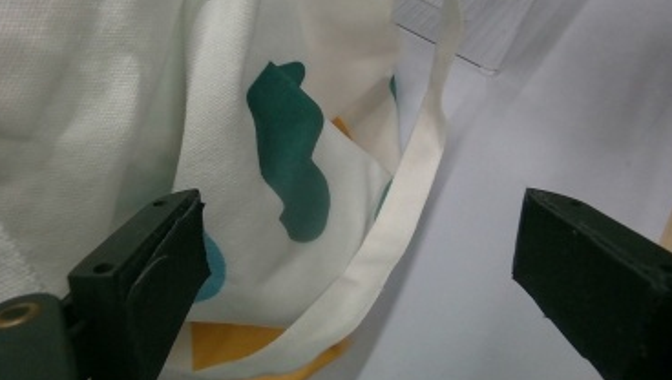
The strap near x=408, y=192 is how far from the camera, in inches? 8.6
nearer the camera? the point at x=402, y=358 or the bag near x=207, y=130 bag near x=207, y=130
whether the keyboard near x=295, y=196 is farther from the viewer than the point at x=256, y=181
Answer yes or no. Not found.
